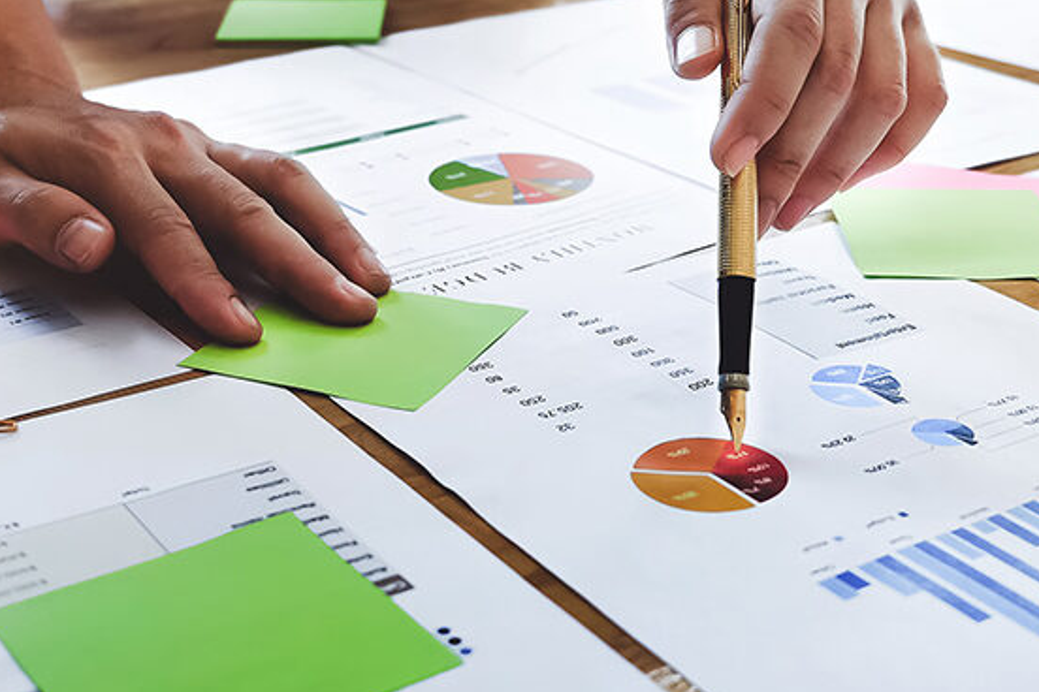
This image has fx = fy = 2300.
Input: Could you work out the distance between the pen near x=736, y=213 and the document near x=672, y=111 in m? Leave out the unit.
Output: 0.20
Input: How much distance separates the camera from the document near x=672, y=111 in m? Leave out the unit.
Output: 0.80
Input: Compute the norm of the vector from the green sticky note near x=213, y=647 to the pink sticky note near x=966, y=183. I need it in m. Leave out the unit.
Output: 0.32
